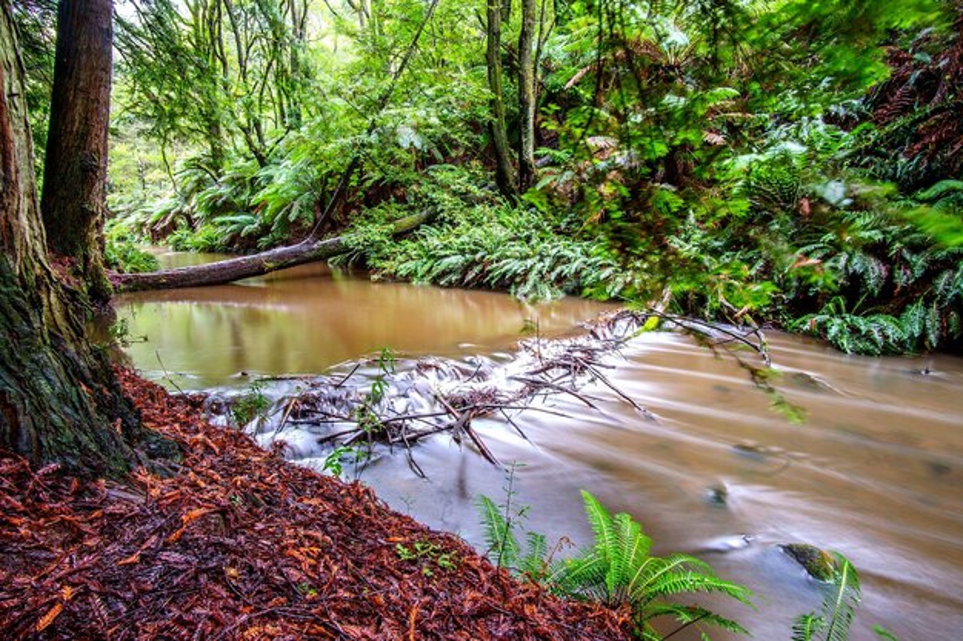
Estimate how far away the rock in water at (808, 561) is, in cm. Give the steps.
Edge pixels: (790, 542), (832, 579)
Physical span: about 24.9 cm
Apparent span = sqrt((832 - 790)^2 + (579 - 542)^2) = 56 px
Focal length: about 490 px
Depth = focal length * physical span / apparent span = 490 * 24.9 / 56 = 217.9 cm
